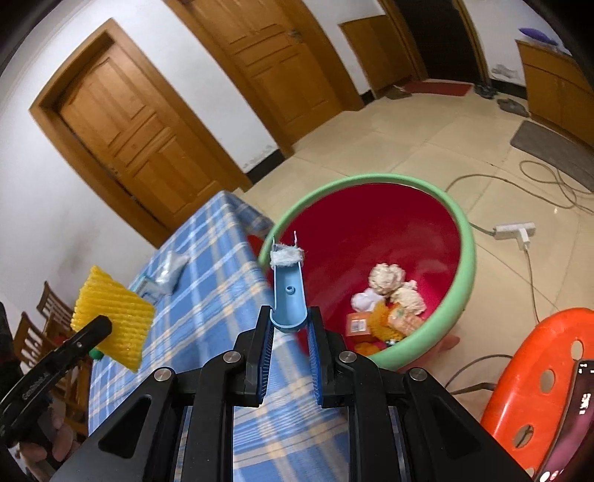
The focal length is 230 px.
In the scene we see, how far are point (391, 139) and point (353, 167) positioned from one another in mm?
363

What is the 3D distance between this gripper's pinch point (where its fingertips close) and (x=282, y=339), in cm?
6.2

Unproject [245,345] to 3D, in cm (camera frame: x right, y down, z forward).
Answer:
(-1.9, 3.8, 8.8)

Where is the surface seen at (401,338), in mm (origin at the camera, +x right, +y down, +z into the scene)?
(191, 148, 348)

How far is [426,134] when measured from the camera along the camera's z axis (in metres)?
1.12

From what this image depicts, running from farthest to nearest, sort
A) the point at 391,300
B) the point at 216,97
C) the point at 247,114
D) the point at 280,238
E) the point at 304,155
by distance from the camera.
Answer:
1. the point at 304,155
2. the point at 247,114
3. the point at 216,97
4. the point at 391,300
5. the point at 280,238

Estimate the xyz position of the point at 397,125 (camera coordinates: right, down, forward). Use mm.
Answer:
(760, -927, 1337)

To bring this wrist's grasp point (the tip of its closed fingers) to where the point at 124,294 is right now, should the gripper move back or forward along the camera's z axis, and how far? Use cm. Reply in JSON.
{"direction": "forward", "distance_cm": 3.4}

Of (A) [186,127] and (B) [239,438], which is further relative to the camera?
(A) [186,127]

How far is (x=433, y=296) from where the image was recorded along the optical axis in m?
0.35

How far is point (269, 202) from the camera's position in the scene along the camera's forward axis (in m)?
1.52

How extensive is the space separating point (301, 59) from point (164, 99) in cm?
125.9

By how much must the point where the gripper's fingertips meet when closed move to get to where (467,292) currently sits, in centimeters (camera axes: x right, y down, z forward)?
(12.8, -0.8, 0.2)

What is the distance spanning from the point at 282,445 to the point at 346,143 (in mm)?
1729

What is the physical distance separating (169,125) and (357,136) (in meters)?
1.48

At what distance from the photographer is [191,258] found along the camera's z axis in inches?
14.19

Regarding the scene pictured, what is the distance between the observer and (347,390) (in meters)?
0.07

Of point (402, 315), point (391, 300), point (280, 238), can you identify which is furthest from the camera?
point (391, 300)

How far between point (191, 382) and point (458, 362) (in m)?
0.69

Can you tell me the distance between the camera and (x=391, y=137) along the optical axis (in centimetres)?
128.0

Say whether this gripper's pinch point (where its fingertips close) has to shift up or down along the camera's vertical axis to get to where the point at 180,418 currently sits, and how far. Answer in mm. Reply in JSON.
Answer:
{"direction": "down", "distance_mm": 20}

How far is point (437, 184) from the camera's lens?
866 mm

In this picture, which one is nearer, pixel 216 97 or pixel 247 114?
pixel 216 97

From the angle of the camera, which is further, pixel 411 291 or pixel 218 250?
pixel 411 291

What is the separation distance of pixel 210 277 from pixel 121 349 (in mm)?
161

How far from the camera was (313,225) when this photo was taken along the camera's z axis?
1.065ft

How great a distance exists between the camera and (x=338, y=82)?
169.7 cm
